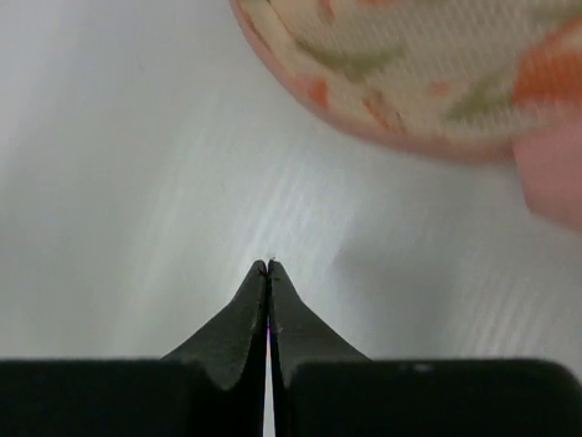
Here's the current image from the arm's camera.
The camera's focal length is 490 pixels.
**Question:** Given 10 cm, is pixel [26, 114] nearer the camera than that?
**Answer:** no

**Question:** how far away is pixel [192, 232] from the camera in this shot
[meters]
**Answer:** 0.208 m

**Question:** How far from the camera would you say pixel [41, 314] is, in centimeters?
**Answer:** 23.3 cm

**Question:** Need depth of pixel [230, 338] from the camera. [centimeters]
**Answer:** 9.1 cm

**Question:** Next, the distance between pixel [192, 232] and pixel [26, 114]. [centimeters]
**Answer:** 11.0 cm

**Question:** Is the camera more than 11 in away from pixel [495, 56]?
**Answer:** no

